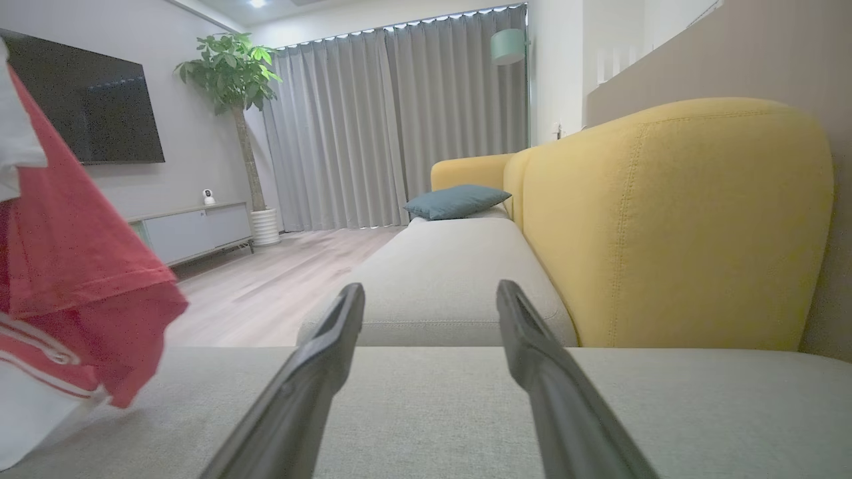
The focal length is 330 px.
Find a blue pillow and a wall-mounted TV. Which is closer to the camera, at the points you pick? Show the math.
Blue pillow: pixel (462, 200), depth ≈ 173.0 cm
Wall-mounted TV: pixel (87, 87), depth ≈ 196.7 cm
Comparison: 173.0 < 196.7
Closer to the camera: blue pillow
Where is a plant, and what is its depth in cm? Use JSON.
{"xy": [231, 75], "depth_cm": 291.7}
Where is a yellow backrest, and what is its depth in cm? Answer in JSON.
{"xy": [675, 201], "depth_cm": 44.3}
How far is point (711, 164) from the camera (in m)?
0.42
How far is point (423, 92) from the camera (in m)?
3.51
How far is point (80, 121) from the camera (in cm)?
193.5
